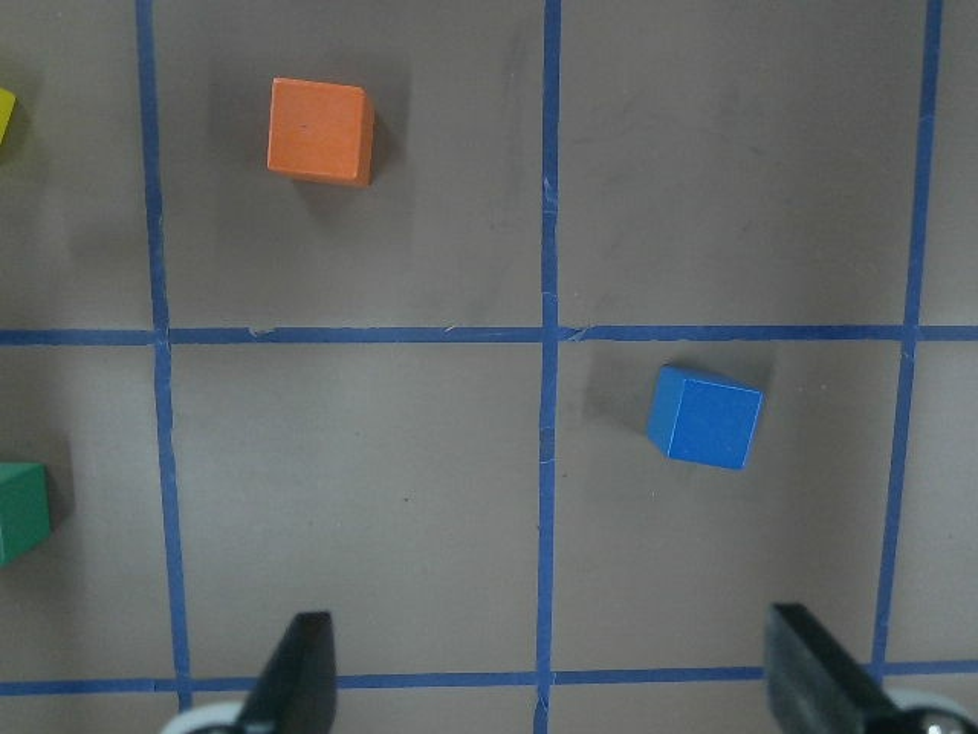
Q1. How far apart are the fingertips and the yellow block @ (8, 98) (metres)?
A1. 0.444 m

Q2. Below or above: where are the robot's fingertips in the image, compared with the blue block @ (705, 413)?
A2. below

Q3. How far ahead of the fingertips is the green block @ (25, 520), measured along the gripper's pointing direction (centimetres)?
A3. 26.8 cm

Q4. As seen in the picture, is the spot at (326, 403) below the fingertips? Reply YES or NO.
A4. NO

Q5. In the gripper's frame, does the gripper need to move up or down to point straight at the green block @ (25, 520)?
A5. down

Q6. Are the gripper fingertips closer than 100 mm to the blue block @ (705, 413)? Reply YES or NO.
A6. NO

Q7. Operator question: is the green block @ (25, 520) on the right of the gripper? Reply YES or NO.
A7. NO

